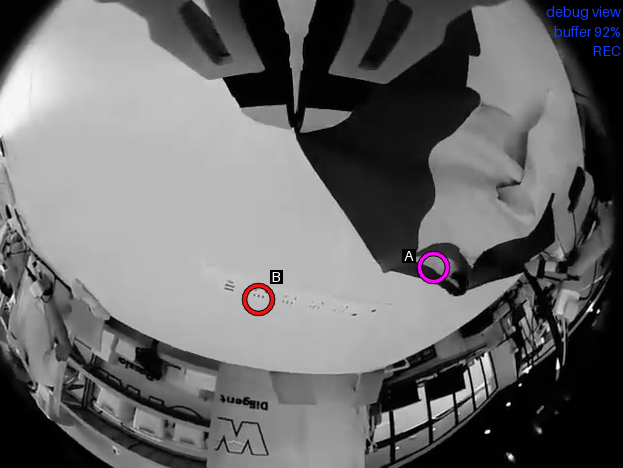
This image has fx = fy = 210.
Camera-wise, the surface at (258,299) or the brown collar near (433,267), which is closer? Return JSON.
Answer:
{"result": "brown collar near (433,267)"}
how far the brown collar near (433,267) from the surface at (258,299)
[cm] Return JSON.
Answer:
{"result_cm": 24.6}
